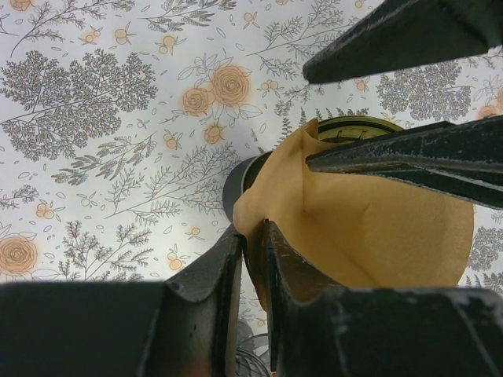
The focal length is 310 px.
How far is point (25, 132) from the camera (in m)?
0.30
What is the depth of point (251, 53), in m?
0.34
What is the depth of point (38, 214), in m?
0.31
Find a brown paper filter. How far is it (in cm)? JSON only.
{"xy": [369, 231], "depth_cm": 16.9}
